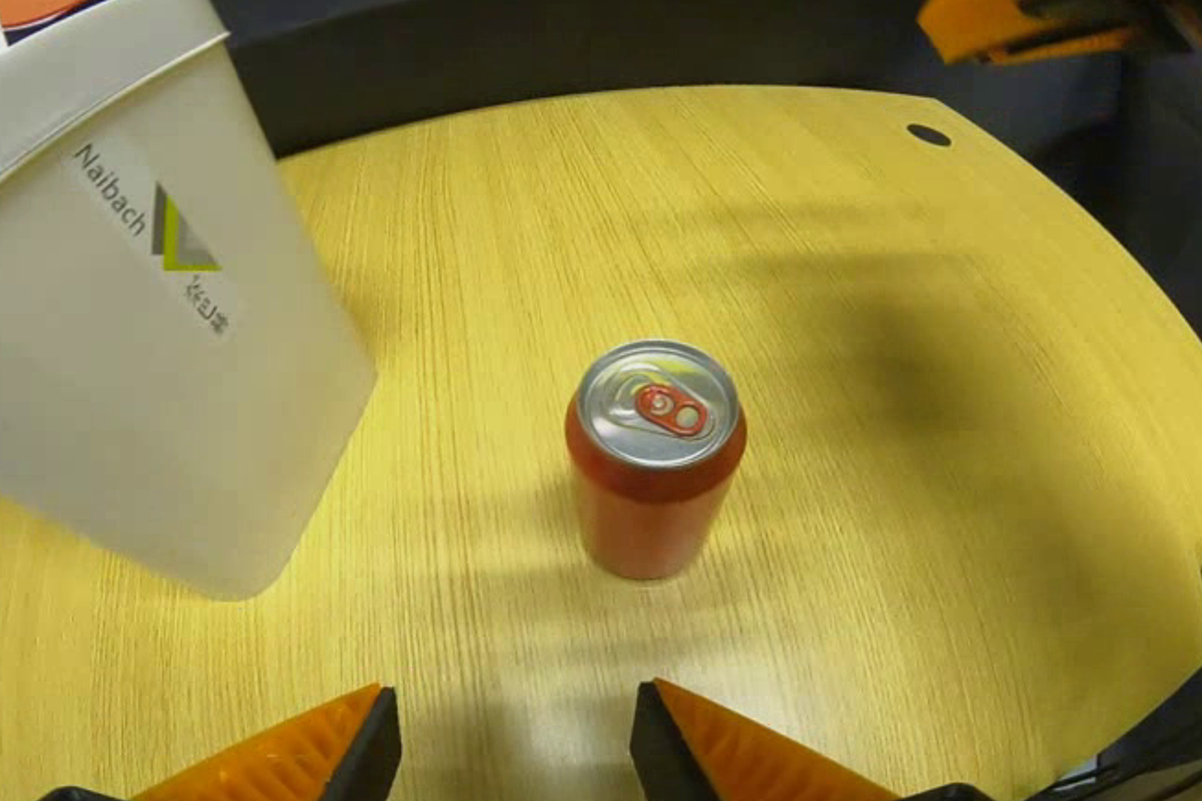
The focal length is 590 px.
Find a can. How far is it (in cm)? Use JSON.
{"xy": [650, 415], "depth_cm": 17.6}
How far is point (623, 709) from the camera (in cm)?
23.0
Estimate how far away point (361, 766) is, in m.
0.11
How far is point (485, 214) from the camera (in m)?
0.41
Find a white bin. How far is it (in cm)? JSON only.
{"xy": [142, 406], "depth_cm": 17.8}
